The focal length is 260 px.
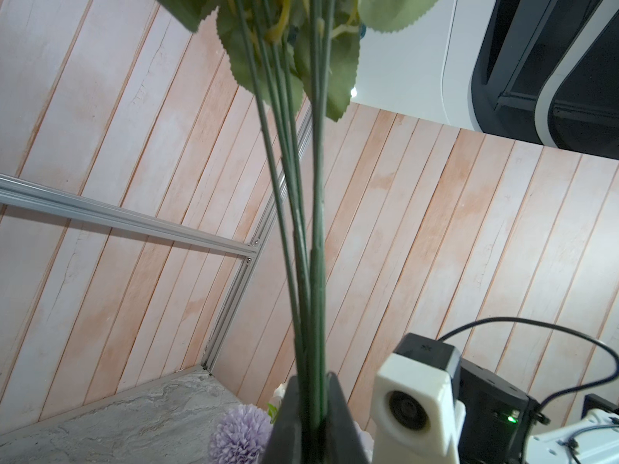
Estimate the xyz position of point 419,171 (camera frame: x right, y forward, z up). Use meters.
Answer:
(0.323, 0.763, 0.164)

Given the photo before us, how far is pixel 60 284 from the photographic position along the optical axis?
448 mm

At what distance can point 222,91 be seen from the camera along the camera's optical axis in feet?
1.996

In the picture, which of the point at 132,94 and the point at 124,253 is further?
the point at 124,253

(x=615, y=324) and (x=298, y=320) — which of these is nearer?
(x=298, y=320)

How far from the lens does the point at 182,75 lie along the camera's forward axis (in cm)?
52.0

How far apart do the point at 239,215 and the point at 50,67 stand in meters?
0.477

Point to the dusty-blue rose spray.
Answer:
[301, 224]

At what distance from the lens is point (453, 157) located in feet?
2.420

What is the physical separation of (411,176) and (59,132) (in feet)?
2.526

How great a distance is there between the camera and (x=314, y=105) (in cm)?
7.5

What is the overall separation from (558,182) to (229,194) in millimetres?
848

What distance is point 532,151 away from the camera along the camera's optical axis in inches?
26.55

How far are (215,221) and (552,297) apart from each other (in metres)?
0.855

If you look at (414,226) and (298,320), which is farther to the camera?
(414,226)

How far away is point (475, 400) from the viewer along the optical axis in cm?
18.0

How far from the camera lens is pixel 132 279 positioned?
0.561 metres

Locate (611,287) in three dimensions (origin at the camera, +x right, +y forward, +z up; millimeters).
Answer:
(677, 571, -116)
